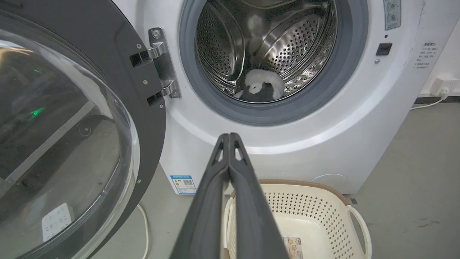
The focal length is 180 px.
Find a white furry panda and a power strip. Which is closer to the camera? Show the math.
White furry panda: at (262, 90), depth ≈ 52.6 cm
Power strip: at (58, 218), depth ≈ 25.9 cm
Comparison: 25.9 < 52.6
Answer: power strip
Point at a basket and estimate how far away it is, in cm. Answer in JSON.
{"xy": [310, 208], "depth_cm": 51.0}
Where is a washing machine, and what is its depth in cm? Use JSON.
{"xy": [123, 70], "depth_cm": 26.5}
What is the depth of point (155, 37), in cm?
31.8
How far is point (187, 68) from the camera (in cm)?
35.4
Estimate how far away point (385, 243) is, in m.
0.462
